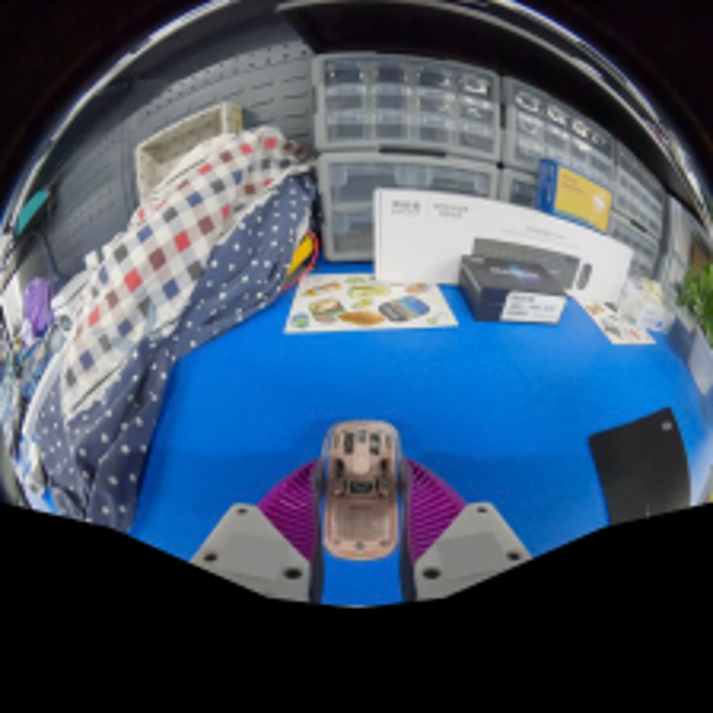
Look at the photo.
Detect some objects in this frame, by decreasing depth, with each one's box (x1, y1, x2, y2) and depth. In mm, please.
1. sticker sheet: [286, 274, 458, 334], 374 mm
2. clear plastic drawer cabinet: [318, 153, 500, 261], 364 mm
3. white cardboard box: [376, 191, 633, 302], 356 mm
4. clear plastic drawer cabinet: [500, 169, 538, 210], 338 mm
5. small black box: [458, 255, 567, 325], 306 mm
6. checkered cloth: [60, 127, 306, 417], 228 mm

